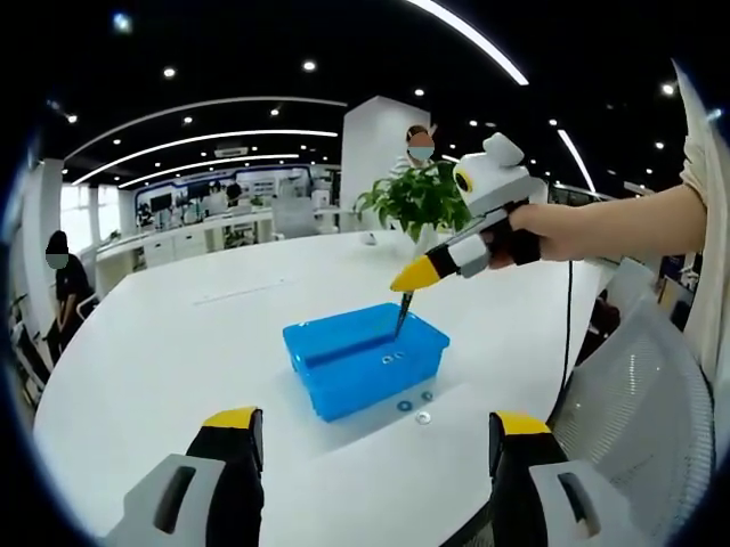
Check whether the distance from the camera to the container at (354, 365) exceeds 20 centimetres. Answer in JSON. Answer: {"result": true}
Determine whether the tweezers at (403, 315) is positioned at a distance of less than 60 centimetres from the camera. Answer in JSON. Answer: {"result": true}
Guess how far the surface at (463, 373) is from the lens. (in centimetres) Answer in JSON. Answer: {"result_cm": 29.2}
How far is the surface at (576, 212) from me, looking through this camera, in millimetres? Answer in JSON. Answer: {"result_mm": 160}
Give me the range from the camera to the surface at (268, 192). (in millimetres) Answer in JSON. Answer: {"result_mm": 4213}
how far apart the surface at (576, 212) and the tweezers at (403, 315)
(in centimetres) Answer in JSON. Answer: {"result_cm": 21.1}
